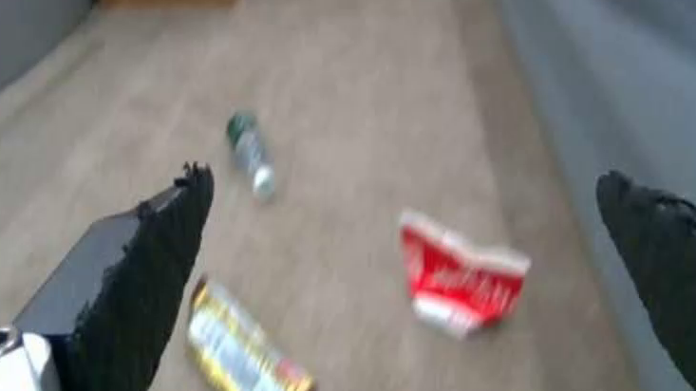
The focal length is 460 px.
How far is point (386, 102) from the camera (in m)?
0.986
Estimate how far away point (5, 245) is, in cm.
69.8
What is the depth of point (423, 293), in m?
0.607
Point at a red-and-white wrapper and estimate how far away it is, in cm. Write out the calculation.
Pixel: (465, 285)
Endpoints: (406, 262), (515, 305)
Size in pixels = sqrt((515 - 406)^2 + (305 - 262)^2) = 117 px
True size ≈ 14.3 cm
Depth = focal length * true size / size in pixels = 460 * 14.3 / 117 = 56.2 cm
